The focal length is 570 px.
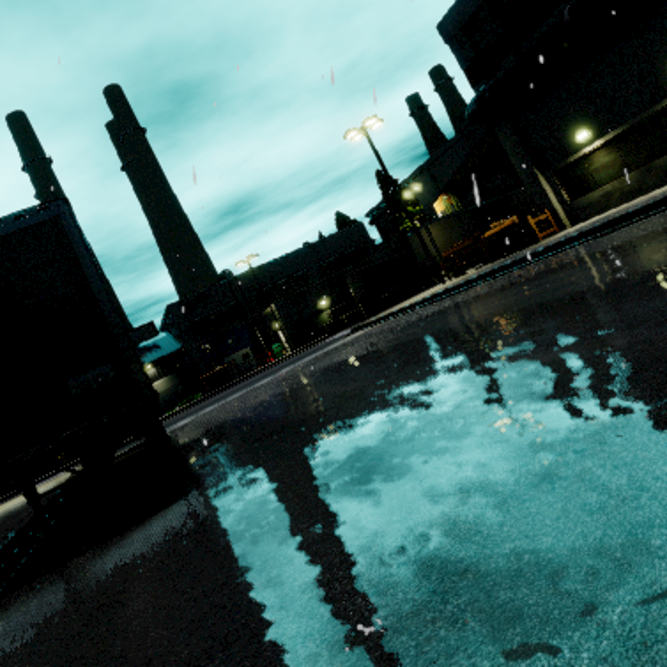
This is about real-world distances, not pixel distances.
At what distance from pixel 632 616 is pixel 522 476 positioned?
1241 millimetres

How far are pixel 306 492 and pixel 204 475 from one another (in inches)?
146

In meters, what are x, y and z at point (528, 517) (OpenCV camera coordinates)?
(0.80, 0.76, 2.53)

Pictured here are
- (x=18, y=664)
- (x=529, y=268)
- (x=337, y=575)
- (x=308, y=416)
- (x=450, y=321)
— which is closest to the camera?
(x=337, y=575)

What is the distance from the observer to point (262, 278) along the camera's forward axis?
61.7m

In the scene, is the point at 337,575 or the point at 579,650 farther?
the point at 337,575

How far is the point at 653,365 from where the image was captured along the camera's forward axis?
12.0 feet

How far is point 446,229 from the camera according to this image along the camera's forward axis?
3769 cm

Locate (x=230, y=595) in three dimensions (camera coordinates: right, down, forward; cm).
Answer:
(-58, 142, 321)

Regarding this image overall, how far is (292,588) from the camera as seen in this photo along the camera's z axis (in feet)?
9.61

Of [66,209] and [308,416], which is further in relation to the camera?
[308,416]

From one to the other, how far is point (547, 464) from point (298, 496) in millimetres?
2155

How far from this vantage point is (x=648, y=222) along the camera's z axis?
13.1 meters

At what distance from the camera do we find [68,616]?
427 centimetres

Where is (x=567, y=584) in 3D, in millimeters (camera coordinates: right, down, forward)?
(742, 800, 1984)

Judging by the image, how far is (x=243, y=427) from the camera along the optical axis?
11.5 m

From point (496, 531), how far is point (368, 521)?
37.7 inches

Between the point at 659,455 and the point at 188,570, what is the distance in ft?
9.82

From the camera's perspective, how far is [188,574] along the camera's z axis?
12.9 ft

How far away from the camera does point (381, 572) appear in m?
2.66

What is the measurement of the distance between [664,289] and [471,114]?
21567 millimetres

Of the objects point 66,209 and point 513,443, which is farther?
point 66,209

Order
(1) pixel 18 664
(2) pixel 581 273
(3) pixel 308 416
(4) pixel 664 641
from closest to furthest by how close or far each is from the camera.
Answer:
(4) pixel 664 641
(1) pixel 18 664
(3) pixel 308 416
(2) pixel 581 273
